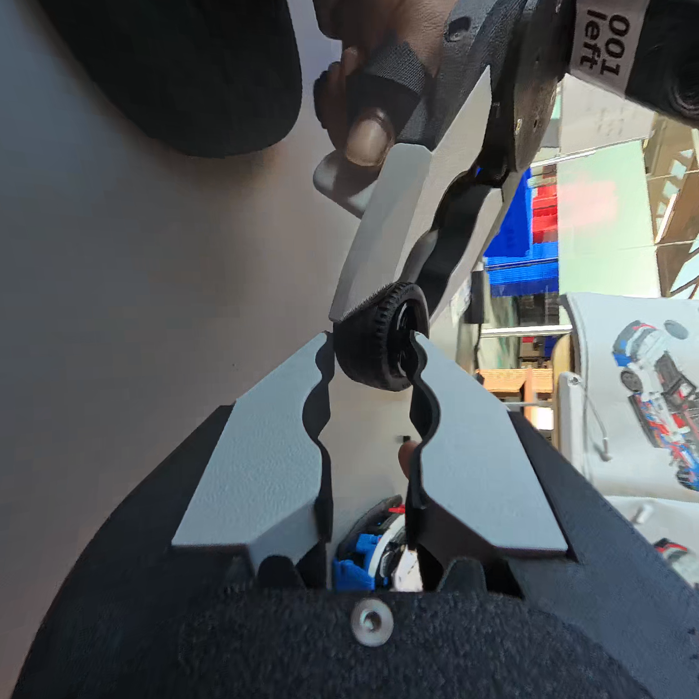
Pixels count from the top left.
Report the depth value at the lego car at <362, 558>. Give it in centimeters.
Somewhere near 26.3 cm.
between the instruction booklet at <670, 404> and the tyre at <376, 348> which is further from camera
the instruction booklet
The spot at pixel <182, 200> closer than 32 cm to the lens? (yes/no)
yes
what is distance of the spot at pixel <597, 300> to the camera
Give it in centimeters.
It's roughly 45.1 cm from the lens.
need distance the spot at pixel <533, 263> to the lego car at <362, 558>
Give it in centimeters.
About 529.5 cm, straight-line.
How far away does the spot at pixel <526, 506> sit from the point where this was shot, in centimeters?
Approximately 6.5 cm.
